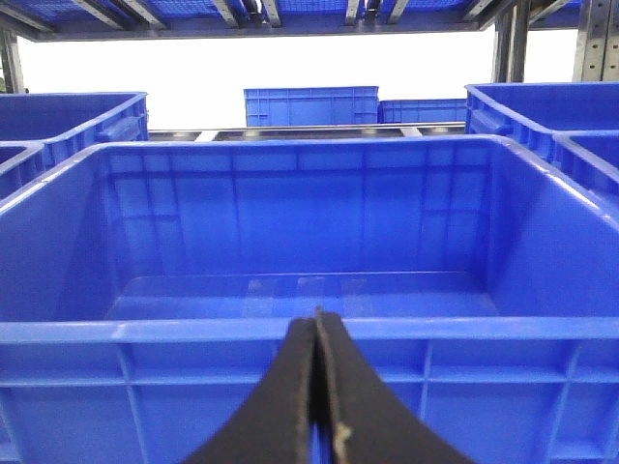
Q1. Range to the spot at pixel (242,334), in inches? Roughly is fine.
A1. ~8in

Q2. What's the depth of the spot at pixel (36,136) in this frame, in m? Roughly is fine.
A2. ~0.81m

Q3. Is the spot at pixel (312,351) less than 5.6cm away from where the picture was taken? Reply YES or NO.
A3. NO

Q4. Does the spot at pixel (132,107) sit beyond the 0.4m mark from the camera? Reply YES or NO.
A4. YES

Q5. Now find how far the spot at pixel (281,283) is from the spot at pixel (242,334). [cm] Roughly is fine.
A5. ~32cm

